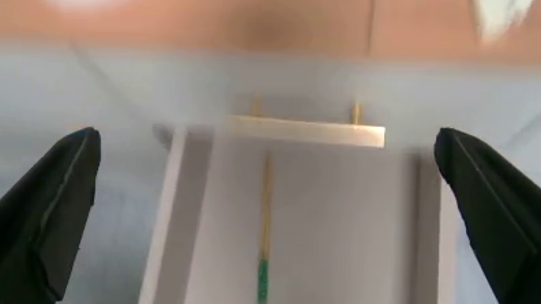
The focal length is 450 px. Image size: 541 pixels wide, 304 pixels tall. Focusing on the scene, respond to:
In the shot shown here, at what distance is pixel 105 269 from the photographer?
3.255ft

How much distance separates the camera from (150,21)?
30.0 cm

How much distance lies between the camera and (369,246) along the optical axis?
60.2 cm

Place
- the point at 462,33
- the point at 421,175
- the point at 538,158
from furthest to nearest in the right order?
the point at 421,175 → the point at 538,158 → the point at 462,33

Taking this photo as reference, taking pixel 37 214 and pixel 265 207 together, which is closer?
pixel 37 214

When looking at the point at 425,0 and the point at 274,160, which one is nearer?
the point at 425,0

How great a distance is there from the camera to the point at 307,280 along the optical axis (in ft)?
1.989

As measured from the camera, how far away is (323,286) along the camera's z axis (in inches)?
23.69

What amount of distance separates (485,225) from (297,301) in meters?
0.533

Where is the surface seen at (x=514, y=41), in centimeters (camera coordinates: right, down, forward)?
(14.2, -6.5, 27.0)

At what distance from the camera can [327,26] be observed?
0.285 m

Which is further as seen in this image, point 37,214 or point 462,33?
point 462,33

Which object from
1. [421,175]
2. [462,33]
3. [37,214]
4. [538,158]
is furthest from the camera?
[421,175]

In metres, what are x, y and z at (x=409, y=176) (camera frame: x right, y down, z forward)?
(0.183, 0.033, 0.606)

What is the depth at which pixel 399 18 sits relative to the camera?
11.10 inches

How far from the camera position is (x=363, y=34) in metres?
0.280

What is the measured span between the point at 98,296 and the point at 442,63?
3.112 ft

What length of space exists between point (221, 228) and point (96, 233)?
1.728 feet

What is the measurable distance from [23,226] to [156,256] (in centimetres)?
44.2

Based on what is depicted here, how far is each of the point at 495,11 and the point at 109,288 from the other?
0.951m

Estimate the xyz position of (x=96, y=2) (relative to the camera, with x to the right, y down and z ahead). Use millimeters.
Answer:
(-125, -108, 309)

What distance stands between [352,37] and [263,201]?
368mm

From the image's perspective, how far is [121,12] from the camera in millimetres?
304
